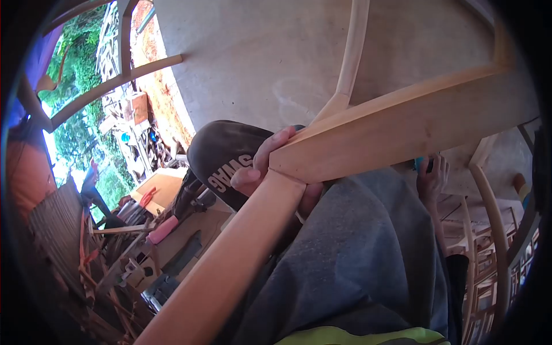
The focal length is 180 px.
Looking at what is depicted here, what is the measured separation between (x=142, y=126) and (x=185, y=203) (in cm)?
306.8

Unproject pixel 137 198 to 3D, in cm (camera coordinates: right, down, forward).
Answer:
(-205.7, 42.5, 197.3)

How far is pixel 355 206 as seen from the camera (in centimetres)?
13.1

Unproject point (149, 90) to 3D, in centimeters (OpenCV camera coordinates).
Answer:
(-219.6, -137.1, 220.9)

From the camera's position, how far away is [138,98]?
2209 millimetres

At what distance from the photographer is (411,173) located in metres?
0.463

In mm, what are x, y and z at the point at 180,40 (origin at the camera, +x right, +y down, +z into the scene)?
(-447, -599, 562)

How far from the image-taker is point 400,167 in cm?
46.9

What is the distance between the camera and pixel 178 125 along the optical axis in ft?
7.725

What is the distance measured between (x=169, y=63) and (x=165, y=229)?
96.5 cm

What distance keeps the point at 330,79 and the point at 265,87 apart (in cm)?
22.9

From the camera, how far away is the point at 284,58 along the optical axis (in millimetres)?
476

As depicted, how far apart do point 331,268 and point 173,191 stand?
2348mm

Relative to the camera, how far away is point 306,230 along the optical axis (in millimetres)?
125

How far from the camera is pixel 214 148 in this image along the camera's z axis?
1.007 feet

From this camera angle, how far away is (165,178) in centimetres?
230.7
